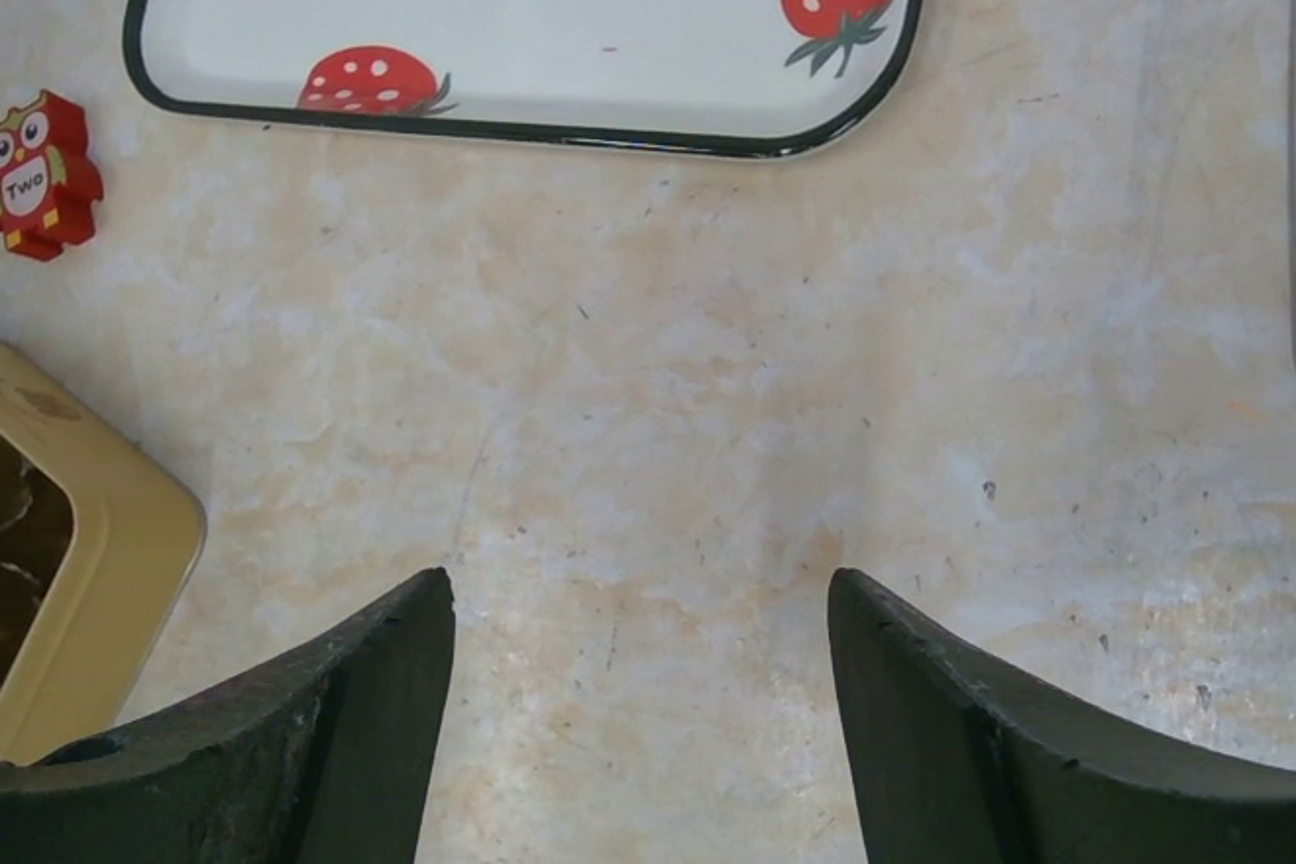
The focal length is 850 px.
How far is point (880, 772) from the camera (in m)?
0.116
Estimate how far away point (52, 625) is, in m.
0.323
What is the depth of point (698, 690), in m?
0.295
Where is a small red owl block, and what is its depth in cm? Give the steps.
Position in the image: (42, 171)
Edges: (37, 101), (47, 260)
Size in pixels = sqrt((47 - 37)^2 + (260 - 101)^2) = 159 px
Real size: about 7.4 cm
Depth = focal length * real size / size in pixels = 850 * 7.4 / 159 = 39.6 cm
